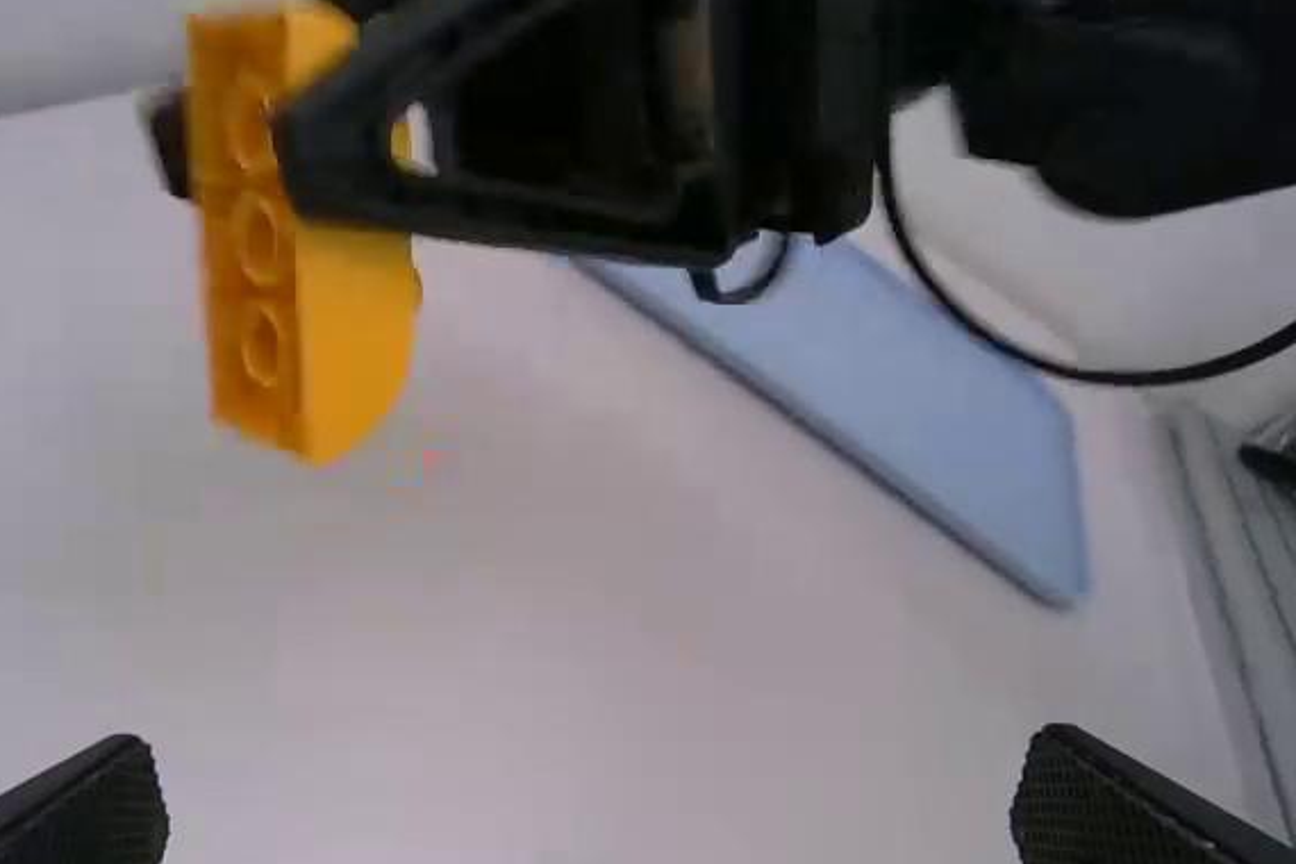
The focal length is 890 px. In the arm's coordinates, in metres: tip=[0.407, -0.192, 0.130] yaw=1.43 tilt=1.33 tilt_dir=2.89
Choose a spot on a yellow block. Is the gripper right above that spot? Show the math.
Yellow block: at (344, 337)
Going straight down, the gripper lands: below the picture
Offset right in the picture ≈ -0.040 m
Offset up in the picture ≈ 0.066 m
Picture right, in the arm's axes = (cos(yaw), sin(yaw)) = (cos(1.43), sin(1.43)) = (0.140, 0.990)
Picture up, in the arm's axes = (-sin(yaw), cos(yaw)) = (-0.990, 0.140)
Move = offset right * picture right + offset up * picture up = -0.040 * (0.140, 0.990) + 0.066 * (-0.990, 0.140) = (-0.071, -0.030) m
Goal = tip + move = (0.407, -0.192) + (-0.071, -0.030) = (0.336, -0.222) m
Distance to move = sqrt((-0.071)^2 + (-0.030)^2) = 0.077 m
Lined up (within 0.02 m)? 0.077 >= 0.02, so no
